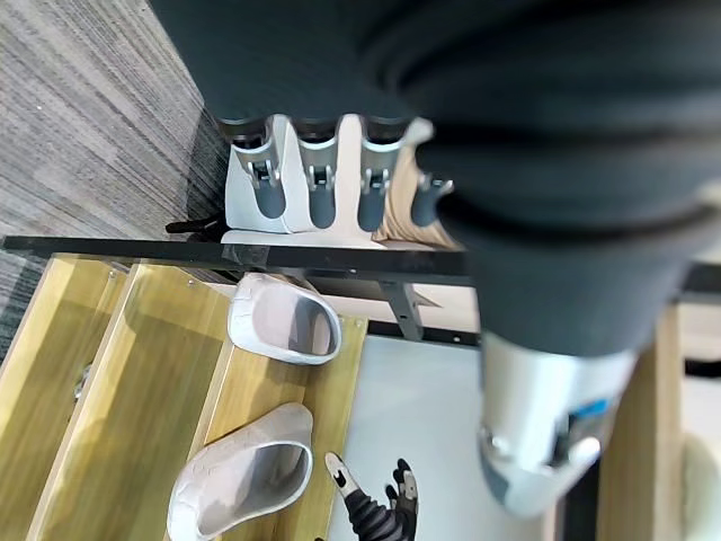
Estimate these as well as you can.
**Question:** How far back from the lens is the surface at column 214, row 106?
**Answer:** 8 cm

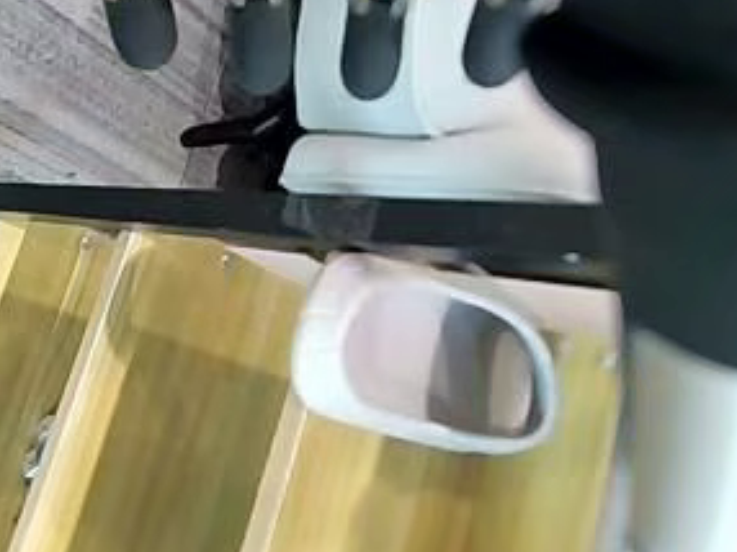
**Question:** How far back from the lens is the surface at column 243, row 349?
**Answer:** 61 cm

